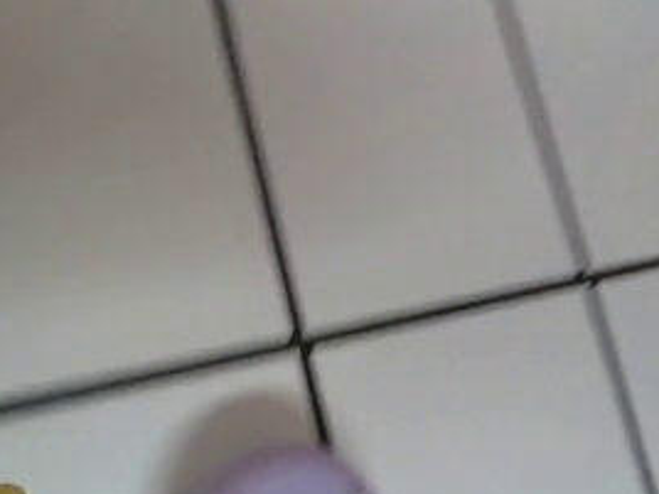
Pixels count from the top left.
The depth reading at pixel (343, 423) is 23.5 cm.
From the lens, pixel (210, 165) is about 23.4 cm away.
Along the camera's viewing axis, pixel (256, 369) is 22.8 cm out.
